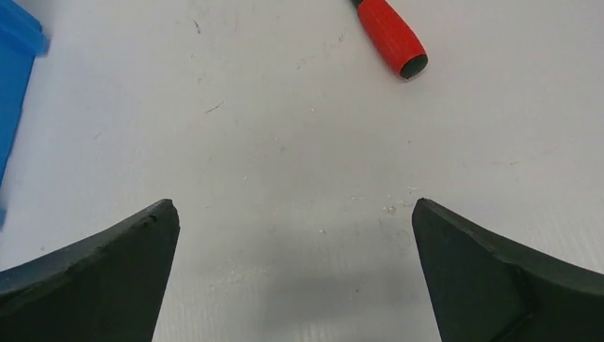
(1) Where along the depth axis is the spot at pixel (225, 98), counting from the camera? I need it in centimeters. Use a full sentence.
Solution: The range from the camera to the spot at pixel (225, 98) is 26.9 centimeters.
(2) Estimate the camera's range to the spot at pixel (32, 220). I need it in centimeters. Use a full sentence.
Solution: The depth of the spot at pixel (32, 220) is 26.9 centimeters.
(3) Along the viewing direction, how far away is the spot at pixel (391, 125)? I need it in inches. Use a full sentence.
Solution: The spot at pixel (391, 125) has a depth from the camera of 9.6 inches.
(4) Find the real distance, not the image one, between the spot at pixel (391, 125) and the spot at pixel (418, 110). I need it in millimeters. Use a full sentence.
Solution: The straight-line distance between the spot at pixel (391, 125) and the spot at pixel (418, 110) is 18 millimeters.
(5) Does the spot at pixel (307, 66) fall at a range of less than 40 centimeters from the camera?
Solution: Yes
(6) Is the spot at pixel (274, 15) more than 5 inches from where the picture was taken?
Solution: Yes
